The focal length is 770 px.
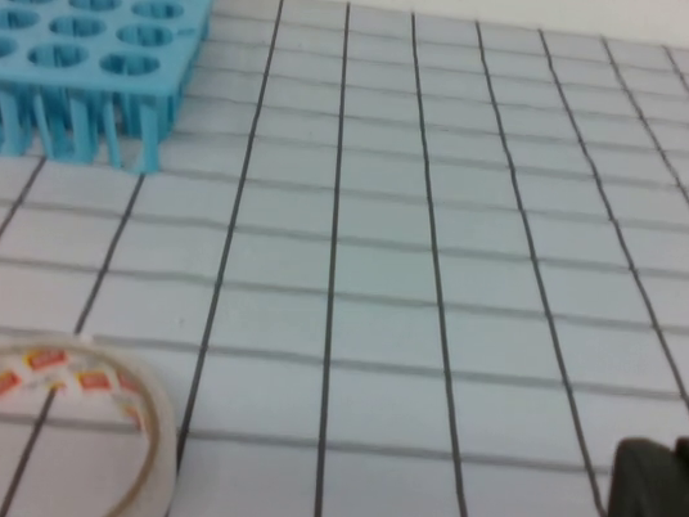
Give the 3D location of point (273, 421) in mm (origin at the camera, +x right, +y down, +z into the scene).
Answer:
(-26, 59, 279)

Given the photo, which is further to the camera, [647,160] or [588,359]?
[647,160]

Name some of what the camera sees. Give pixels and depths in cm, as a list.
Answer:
- rack [71, 58]: 38.1 cm

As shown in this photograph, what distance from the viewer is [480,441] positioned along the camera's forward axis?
28.4 centimetres

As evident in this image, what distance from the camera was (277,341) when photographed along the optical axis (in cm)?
31.1

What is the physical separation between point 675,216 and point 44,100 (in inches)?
12.87

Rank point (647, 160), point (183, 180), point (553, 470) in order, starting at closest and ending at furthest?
point (553, 470) → point (183, 180) → point (647, 160)

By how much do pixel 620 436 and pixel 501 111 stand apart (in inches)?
10.08

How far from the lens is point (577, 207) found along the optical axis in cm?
41.7

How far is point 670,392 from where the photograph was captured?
0.317 meters

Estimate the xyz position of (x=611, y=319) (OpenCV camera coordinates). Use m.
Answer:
(0.120, 0.027, 0.348)

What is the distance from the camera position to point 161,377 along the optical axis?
0.288 m

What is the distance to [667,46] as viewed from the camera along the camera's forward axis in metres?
0.614

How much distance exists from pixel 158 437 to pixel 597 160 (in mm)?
320

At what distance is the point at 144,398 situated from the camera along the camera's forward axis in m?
0.261

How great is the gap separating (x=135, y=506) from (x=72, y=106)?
208mm

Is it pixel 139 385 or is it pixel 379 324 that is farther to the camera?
pixel 379 324

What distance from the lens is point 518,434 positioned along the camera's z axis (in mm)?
289
